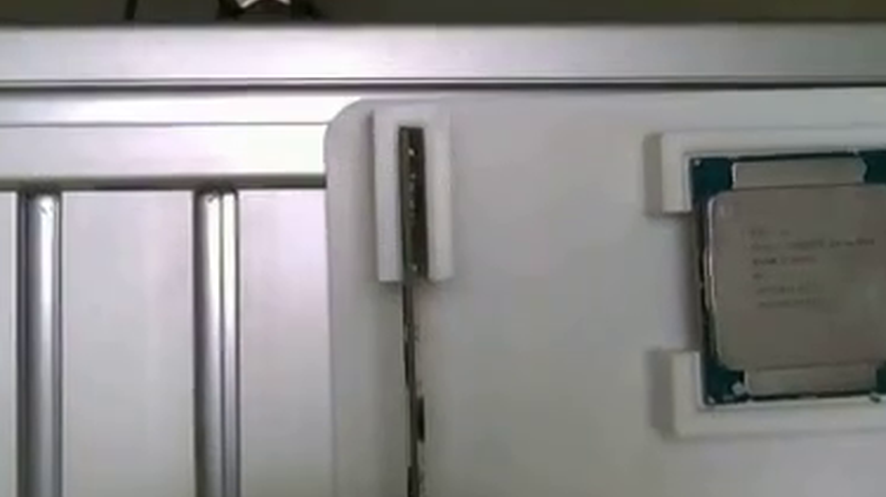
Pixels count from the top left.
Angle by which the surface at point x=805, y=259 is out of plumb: 89°
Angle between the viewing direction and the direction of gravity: 7°
